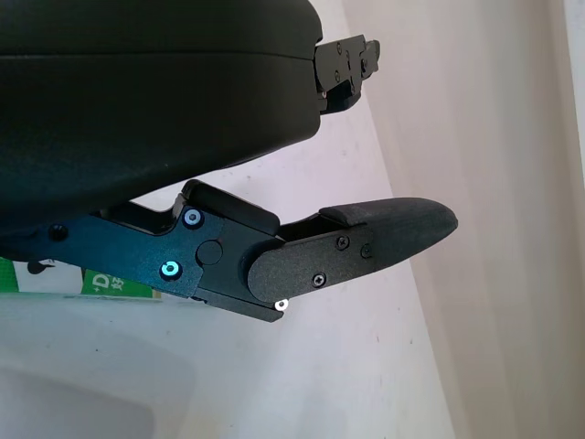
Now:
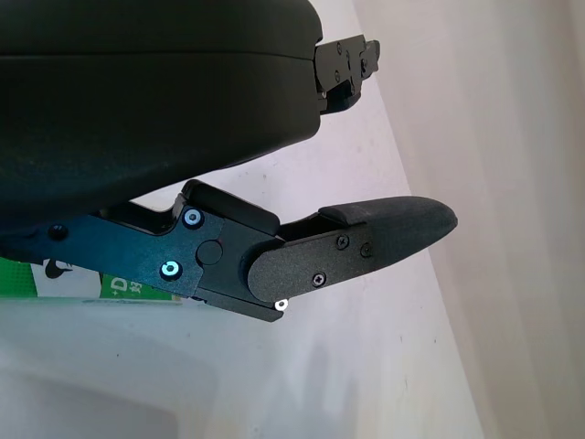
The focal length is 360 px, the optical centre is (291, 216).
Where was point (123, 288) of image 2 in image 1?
[105, 285]
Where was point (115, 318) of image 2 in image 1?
[95, 314]
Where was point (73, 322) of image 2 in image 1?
[52, 317]
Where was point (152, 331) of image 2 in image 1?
[132, 328]
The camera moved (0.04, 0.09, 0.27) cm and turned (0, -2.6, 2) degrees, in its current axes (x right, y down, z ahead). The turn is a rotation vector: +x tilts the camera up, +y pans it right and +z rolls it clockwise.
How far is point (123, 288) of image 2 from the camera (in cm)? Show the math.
Same point in image 1: (105, 285)
Lens distortion: small
With the camera's turn undone = (105, 285) rotated by (0, 2.6, -2) degrees = (128, 290)
Parallax in x = 128 - 123 = 5 px, too small to triangulate
Depth by eye ≈ 15.3 cm
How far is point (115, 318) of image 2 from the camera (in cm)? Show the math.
Same point in image 1: (95, 314)
Lens distortion: small
With the camera's turn undone = (95, 314) rotated by (0, 2.6, -2) degrees = (119, 318)
Parallax in x = 119 - 115 = 4 px, too small to triangulate
Depth by eye ≈ 16.7 cm
